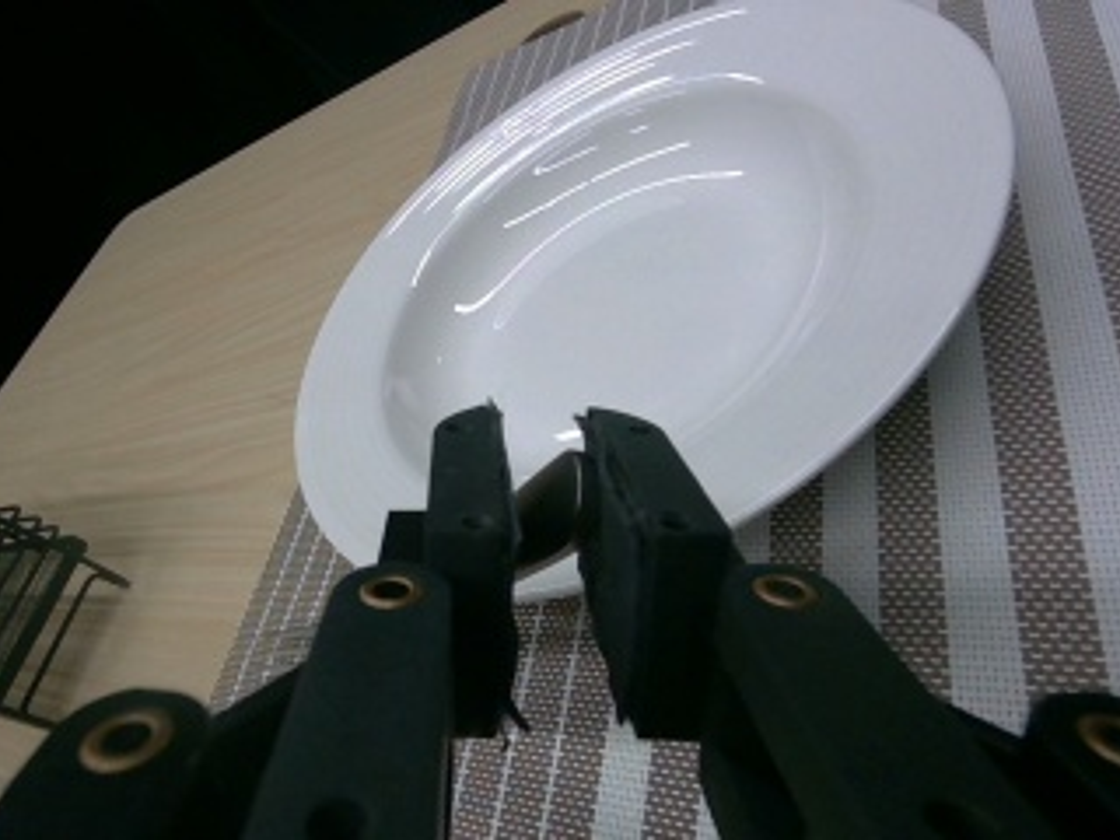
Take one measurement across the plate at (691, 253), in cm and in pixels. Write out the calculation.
Physical size ≈ 19.8 cm
Edge pixels: (330, 540), (980, 53)
Apparent size = √((980 - 330)² + (540 - 53)²) = 812 px
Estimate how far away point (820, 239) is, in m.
0.198
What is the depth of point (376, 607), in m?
0.069
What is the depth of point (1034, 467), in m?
0.151
